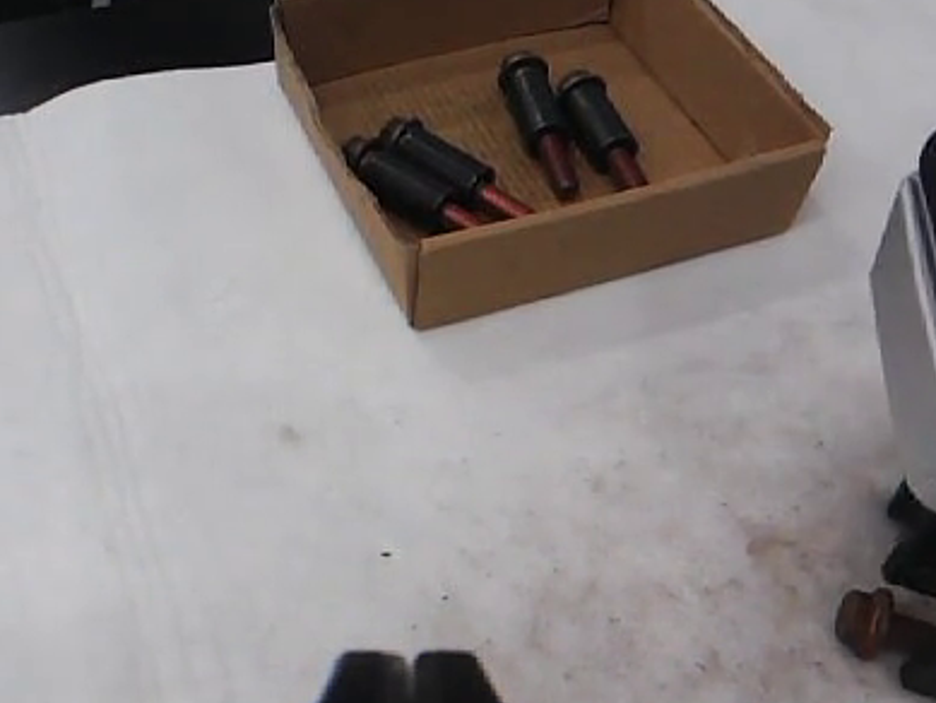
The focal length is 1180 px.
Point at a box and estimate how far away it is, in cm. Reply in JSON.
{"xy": [621, 249], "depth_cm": 40.8}
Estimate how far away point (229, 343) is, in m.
0.396
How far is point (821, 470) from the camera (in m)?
0.369
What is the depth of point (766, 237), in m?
0.434
